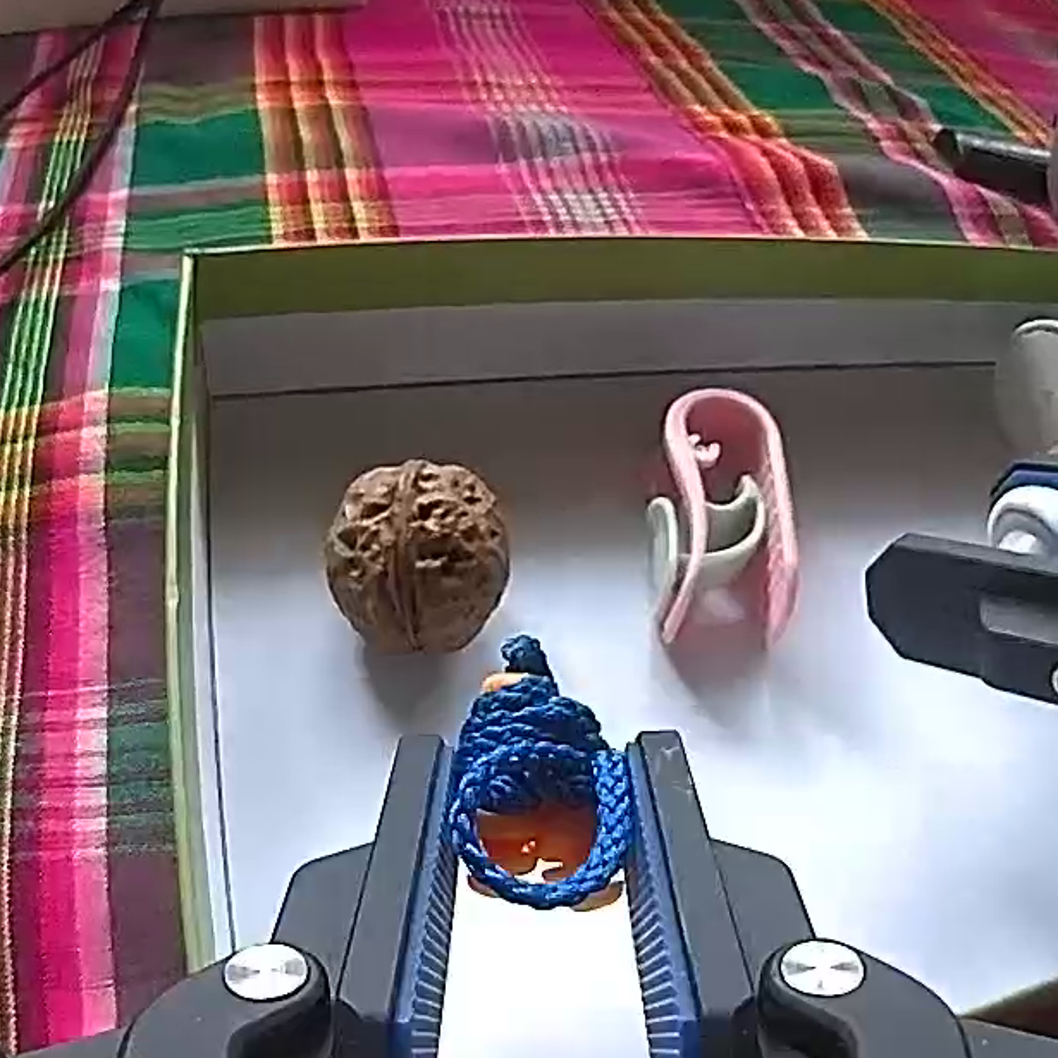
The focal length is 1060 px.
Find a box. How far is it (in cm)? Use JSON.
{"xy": [950, 823], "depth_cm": 15.8}
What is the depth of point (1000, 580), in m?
0.130
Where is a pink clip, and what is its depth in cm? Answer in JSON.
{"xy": [721, 529], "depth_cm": 17.8}
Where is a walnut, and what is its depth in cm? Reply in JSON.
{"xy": [415, 544], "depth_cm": 15.4}
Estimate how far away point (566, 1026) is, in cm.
13.1
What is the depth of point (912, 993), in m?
0.074
